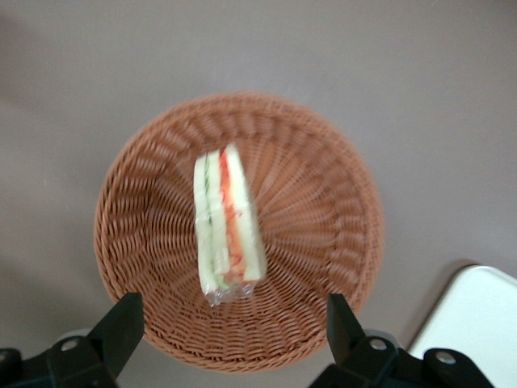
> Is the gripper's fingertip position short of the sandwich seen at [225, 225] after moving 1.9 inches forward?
yep
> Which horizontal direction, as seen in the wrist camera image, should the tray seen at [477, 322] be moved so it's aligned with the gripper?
left
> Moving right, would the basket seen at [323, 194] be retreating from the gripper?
yep
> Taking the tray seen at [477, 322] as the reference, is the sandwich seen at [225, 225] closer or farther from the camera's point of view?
closer
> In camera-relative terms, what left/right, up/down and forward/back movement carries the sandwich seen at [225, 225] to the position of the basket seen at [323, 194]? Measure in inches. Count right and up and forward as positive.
4.0, 1.1, 3.7
